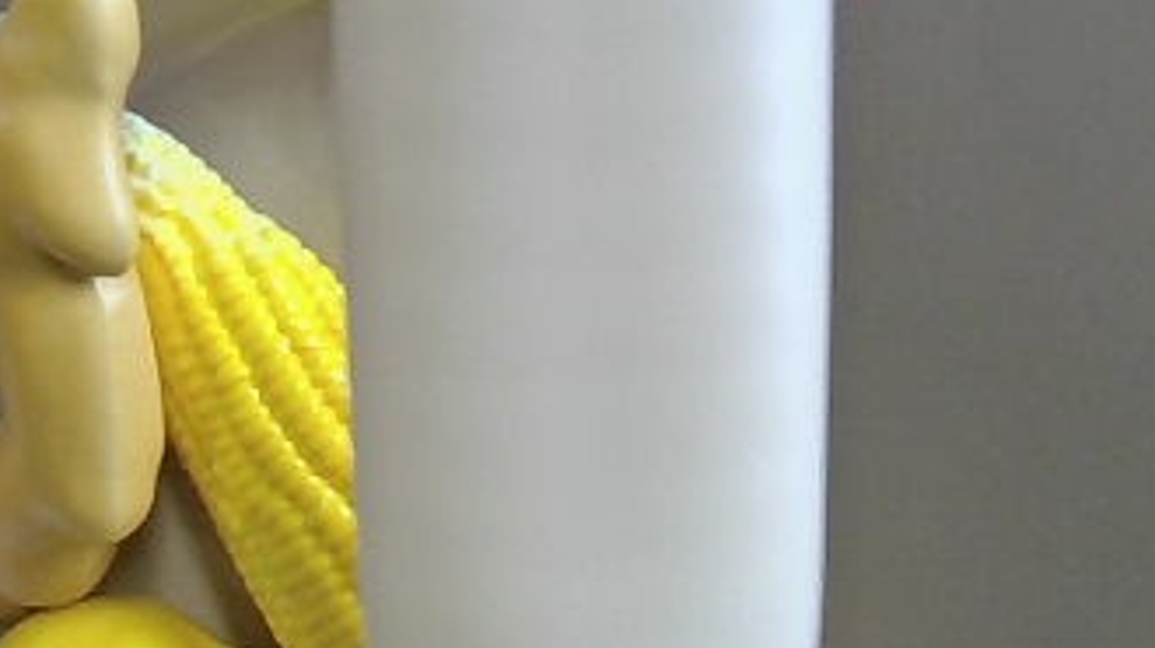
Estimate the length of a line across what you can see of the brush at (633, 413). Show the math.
Actual size ~ 3.2 cm
Edge pixels: (358, 413), (827, 413)
Size in the image = 827 - 358 = 469 px
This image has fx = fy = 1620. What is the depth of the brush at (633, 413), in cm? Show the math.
Depth = focal length * actual size / size in the image = 1620 * 3.2 / 469 = 11.1 cm
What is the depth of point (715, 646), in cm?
10.6
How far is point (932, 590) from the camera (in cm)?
32.0
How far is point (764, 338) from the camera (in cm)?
10.7
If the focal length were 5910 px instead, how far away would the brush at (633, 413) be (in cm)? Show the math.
Depth = focal length * actual size / size in the image = 5910 * 3.2 / 469 = 40.3 cm
